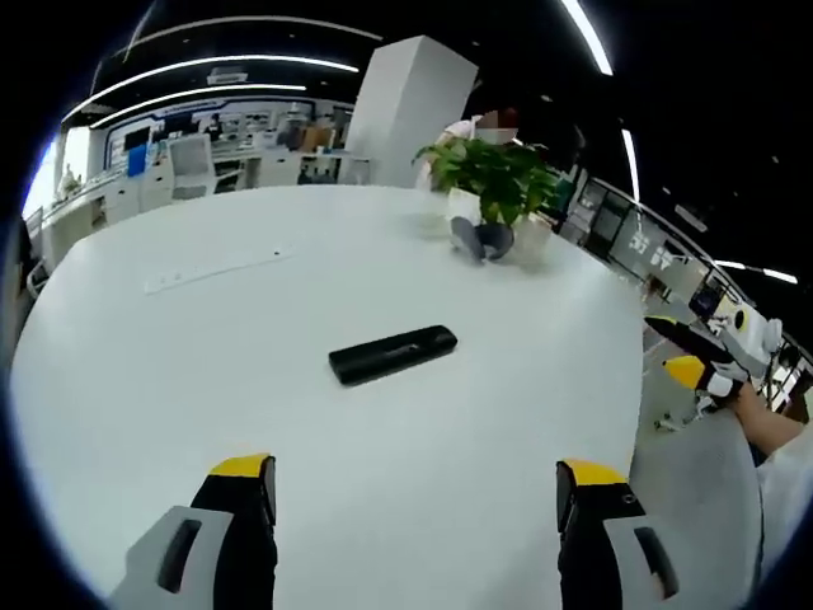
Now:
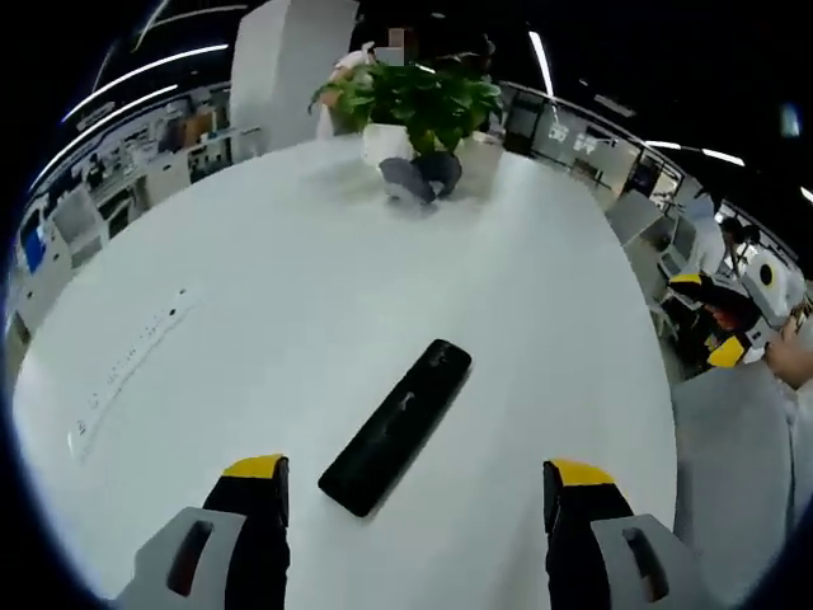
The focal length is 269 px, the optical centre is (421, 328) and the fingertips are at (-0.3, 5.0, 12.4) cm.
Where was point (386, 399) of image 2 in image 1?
[392, 337]
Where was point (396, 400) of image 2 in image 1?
[402, 343]
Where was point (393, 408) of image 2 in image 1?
[398, 346]
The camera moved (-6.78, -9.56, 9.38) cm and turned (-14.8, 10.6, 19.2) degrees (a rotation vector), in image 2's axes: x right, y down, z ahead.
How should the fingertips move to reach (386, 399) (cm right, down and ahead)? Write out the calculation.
In image 1: (392, 337)
Lens distortion: small
Corrected for the turn = (392, 337) rotated by (14.8, -10.6, -19.2) degrees = (332, 285)
Shift in y = 285 - 399 = -114 px
Pixels from centre = 285 - 328 = -43 px
Depth = (focal length * move down - pixels from centre * move ahead) / shift = (269 * (-9.56) - (-43) * 9.38) / (-114) = (-2571.64 - (-403.34)) / (-114) = -2168.3 / (-114) = 19.0 cm
Right of the camera = (x - centre x) * depth / focal length = (386 - 421) * 19.0 / 269 = -2.5 cm
Down from the camera = (y - centre y) * depth / focal length = (399 - 328) * 19.0 / 269 = 5.0 cm
From the fingertips = (right, down, depth) - fingertips = (-2.5, 5.0, 19.0) - (-0.3, 5.0, 12.4) = (-2.2, 0.0, 6.6) cm
Would the fingertips close on that exact spot? no
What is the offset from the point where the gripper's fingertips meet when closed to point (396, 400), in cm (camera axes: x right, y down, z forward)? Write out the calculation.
In image 1: (402, 343)
Lens distortion: small
Corrected for the turn = (402, 343) rotated by (14.8, -10.6, -19.2) degrees = (345, 288)
Shift in y = 288 - 400 = -112 px
Pixels from centre = 288 - 328 = -40 px
Depth = (focal length * move down - pixels from centre * move ahead) / shift = (269 * (-9.56) - (-40) * 9.38) / (-112) = (-2571.64 - (-375.2)) / (-112) = -2196.44 / (-112) = 19.6 cm
Right of the camera ~ -1.8 cm
Down from the camera ~ 5.4 cm
From the fingertips = (right, down, depth) - fingertips = (-1.8, 5.4, 19.6) - (-0.3, 5.0, 12.4) = (-1.5, 0.4, 7.2) cm
Would the fingertips close on that exact spot? no
